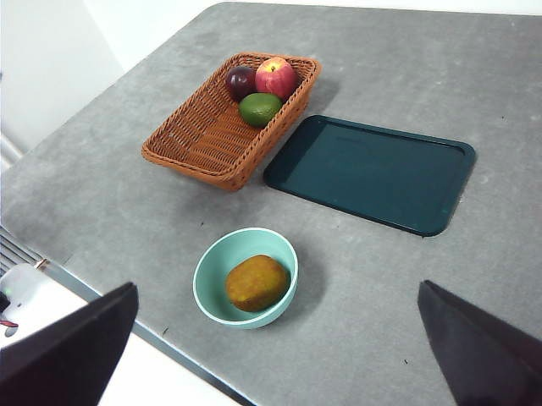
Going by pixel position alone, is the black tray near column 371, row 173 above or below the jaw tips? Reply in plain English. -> The black tray near column 371, row 173 appears above the jaw tips in the 2D image.
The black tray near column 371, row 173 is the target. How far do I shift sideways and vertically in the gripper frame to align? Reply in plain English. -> Move the gripper 0.131 metres to the right and 0.085 metres down.
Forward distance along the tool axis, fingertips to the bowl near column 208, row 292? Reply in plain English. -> Something like 0.268 metres.
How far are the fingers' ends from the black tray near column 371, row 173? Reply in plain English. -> I'd put it at 0.439 metres.
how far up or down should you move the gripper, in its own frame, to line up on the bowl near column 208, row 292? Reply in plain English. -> The up/down offset of the bowl near column 208, row 292 from the tool axis, in the gripper's own frame, is 0.184 metres down.
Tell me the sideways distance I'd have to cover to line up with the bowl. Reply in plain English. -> Around 0.080 metres to the left.
